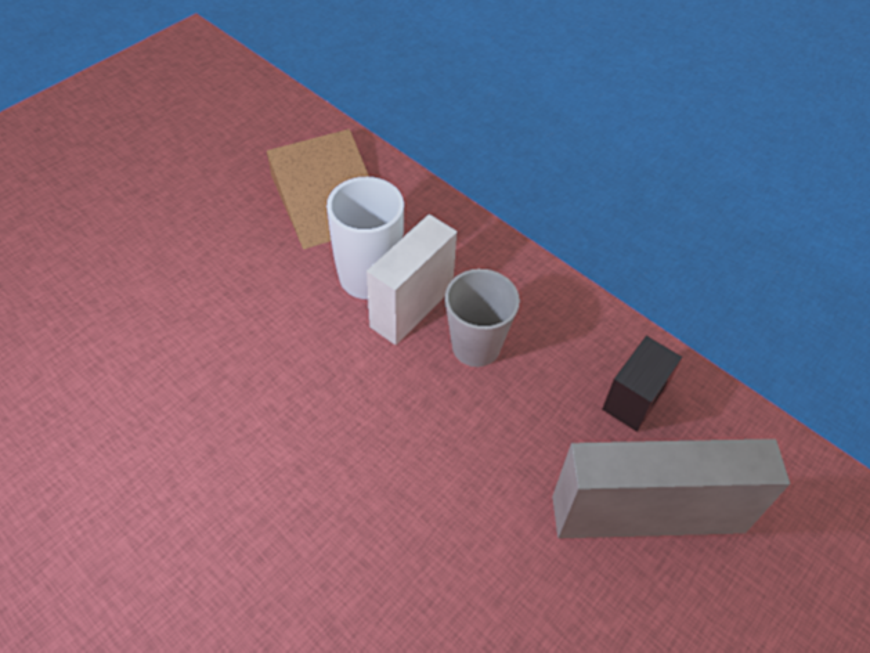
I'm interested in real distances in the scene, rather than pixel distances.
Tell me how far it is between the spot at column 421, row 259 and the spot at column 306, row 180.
around 28.4 cm
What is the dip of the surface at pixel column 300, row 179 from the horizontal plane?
around 18 deg
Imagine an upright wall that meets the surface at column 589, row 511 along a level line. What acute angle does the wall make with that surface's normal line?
around 90 deg
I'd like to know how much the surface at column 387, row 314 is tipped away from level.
around 90 deg
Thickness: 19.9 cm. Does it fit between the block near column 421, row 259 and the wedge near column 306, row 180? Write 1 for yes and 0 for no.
0
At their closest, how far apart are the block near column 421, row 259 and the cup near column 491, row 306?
around 3.7 cm
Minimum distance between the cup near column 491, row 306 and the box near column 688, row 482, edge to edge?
around 17.3 cm
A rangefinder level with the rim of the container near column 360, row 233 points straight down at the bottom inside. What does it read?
around 13.2 cm
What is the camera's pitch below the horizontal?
around 55 deg
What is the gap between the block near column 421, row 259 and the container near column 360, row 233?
around 1.1 cm
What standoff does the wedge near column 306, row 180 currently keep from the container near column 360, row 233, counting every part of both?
around 3.7 cm
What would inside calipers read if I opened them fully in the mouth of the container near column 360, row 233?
around 8.4 cm
